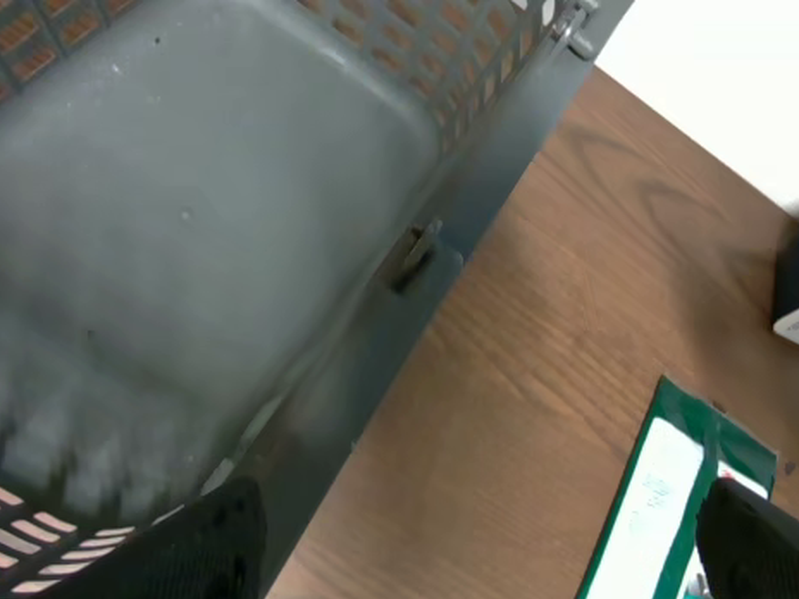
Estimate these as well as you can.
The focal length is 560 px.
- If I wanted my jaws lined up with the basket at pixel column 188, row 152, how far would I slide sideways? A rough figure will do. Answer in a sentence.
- Laterally, the basket at pixel column 188, row 152 lies away from the gripper tips by 20 centimeters to the left.
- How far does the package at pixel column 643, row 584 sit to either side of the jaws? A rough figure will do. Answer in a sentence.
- The lateral shift required before the jaws line up with the package at pixel column 643, row 584 is 13 centimeters to the right.
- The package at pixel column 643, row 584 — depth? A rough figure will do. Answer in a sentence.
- From the lens, the package at pixel column 643, row 584 is about 42 centimeters away.
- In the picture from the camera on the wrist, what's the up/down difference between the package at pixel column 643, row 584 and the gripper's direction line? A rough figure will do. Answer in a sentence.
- For the arm to point straight at the package at pixel column 643, row 584, its up/down shift in the gripper's own frame is 30 centimeters down.
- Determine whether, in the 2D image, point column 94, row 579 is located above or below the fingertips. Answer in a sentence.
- Point column 94, row 579 appears below the fingertips in the 2D image.
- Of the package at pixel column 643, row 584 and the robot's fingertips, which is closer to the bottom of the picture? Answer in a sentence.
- The package at pixel column 643, row 584 is closer to the bottom edge than the robot's fingertips.
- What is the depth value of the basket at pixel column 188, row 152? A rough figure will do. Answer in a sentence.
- The distance between the lens and the basket at pixel column 188, row 152 is 38 centimeters.
